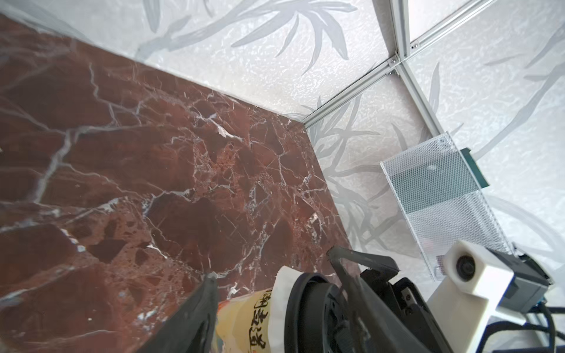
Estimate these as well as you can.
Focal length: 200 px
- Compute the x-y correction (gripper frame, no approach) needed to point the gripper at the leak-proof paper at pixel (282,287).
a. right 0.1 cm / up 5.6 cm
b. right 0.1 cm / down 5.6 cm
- b. right 0.1 cm / down 5.6 cm
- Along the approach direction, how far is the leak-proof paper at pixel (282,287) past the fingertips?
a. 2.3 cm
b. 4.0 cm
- b. 4.0 cm
